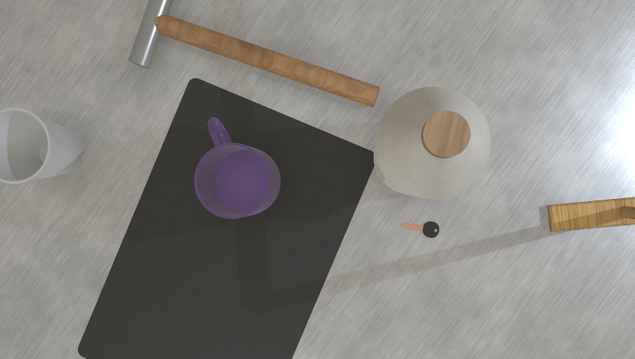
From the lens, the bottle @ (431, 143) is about 377 mm away.
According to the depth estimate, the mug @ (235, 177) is 700 mm from the camera.
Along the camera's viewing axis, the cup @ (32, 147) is 710 mm out.
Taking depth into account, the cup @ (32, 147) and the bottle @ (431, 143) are 535 mm apart.
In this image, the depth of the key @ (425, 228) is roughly 682 mm.
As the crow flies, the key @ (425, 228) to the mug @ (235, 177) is 232 mm.
